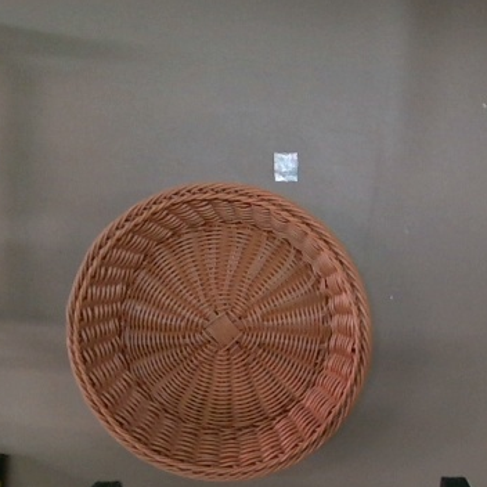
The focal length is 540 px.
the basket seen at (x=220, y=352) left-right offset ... 8.8 cm to the left
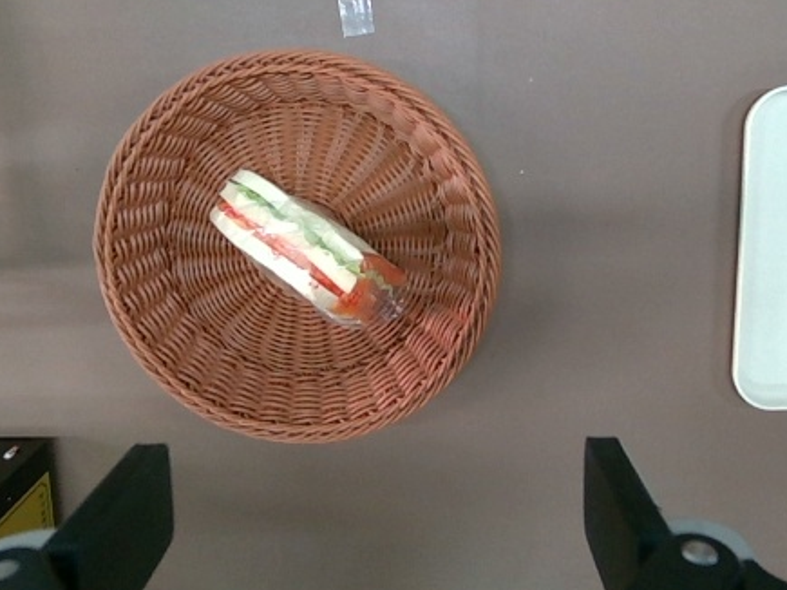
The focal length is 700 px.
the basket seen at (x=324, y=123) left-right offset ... 6.3 cm to the left
